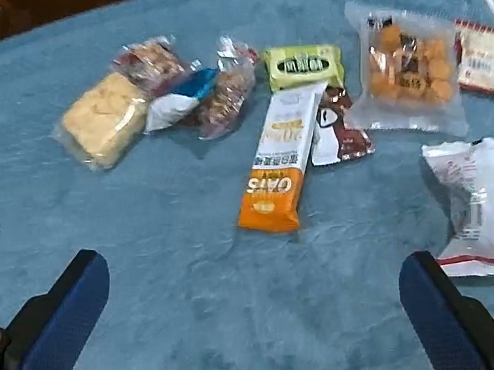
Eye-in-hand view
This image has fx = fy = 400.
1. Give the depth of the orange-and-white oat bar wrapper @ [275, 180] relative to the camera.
28.7cm
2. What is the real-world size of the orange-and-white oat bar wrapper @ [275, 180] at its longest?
11.5cm
